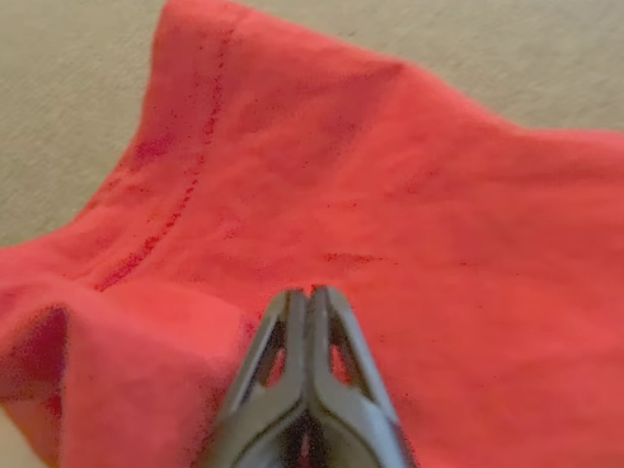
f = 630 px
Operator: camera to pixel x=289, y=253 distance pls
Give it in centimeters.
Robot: about 12.7 centimeters
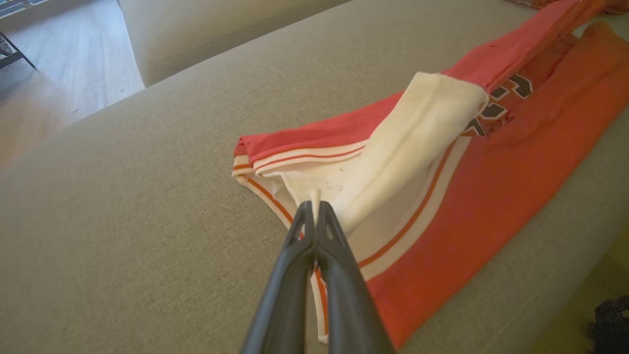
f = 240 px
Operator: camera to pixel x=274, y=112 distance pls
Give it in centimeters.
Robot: about 24.8 centimeters
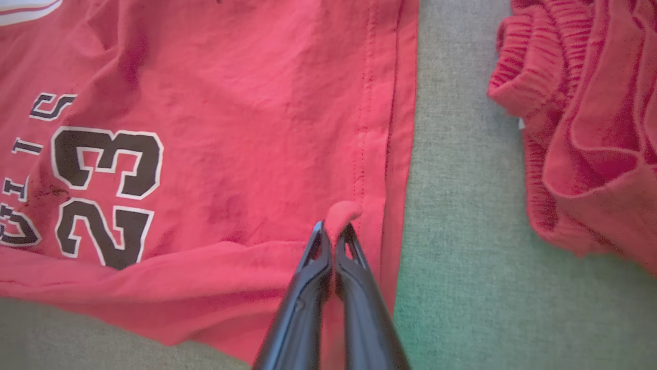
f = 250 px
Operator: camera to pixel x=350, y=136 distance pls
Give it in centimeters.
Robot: about 14.1 centimeters
